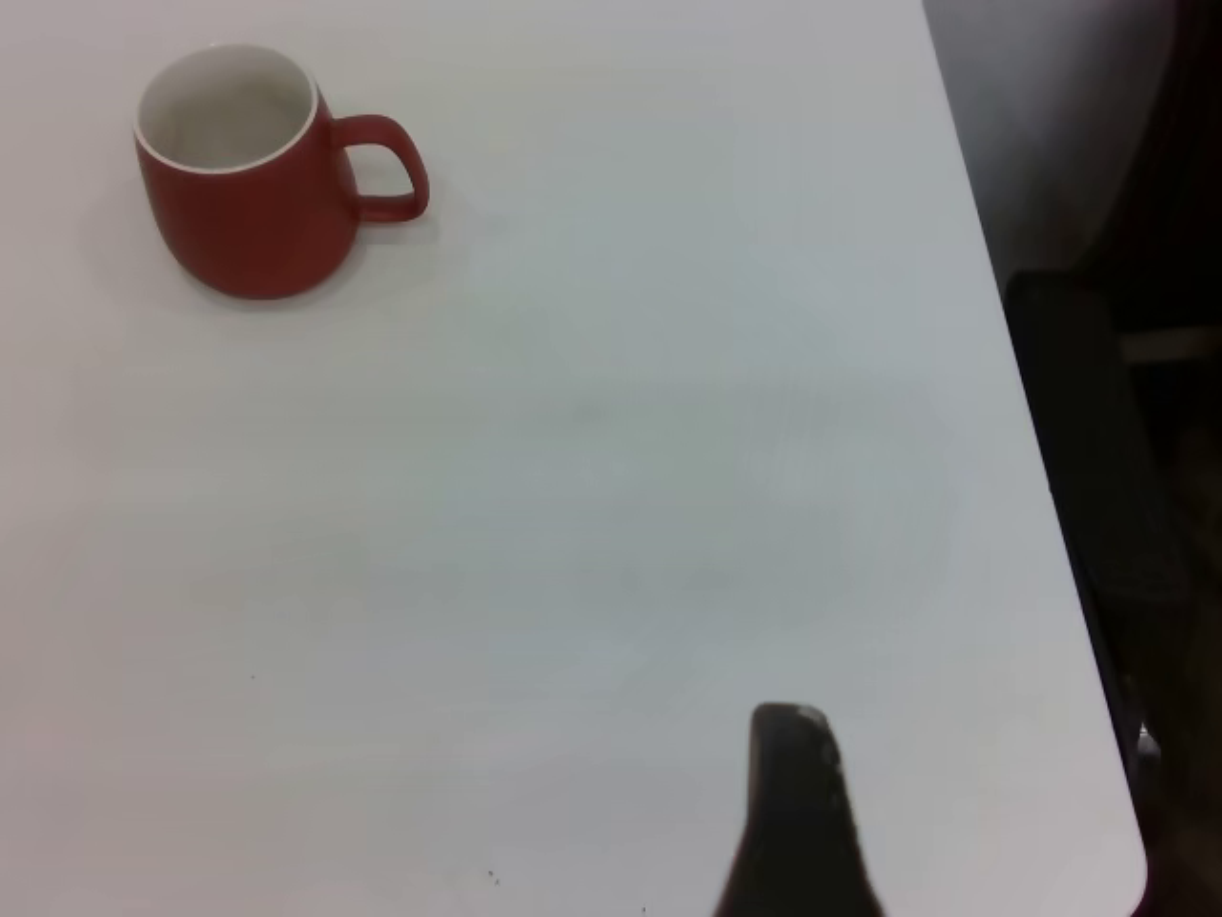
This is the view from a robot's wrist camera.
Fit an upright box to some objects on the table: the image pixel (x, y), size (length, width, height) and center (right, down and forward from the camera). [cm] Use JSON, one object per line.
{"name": "red mug", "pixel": [249, 180], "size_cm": [11.6, 9.4, 8.2], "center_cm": [-16.0, -13.8, 54.9]}

